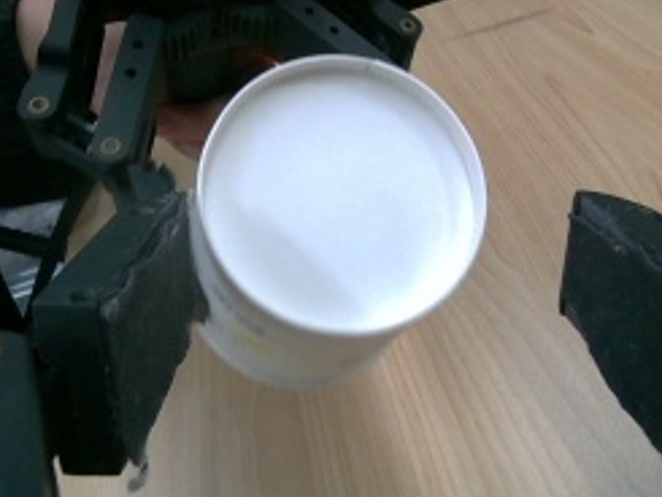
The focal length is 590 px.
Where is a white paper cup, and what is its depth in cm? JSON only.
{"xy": [341, 195], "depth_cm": 11.0}
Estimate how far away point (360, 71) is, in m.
0.115
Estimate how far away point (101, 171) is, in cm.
15.0
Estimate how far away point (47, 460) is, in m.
0.052
